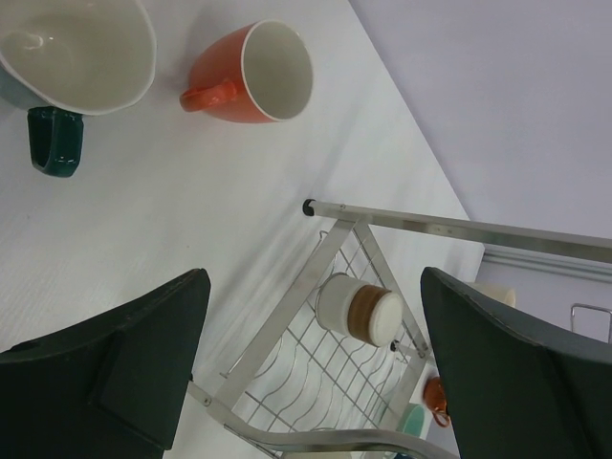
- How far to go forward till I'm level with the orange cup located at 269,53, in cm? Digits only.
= 26.3
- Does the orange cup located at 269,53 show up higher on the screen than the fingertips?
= yes
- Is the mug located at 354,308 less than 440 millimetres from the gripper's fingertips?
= yes
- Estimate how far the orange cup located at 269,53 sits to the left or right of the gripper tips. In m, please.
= 0.042 left
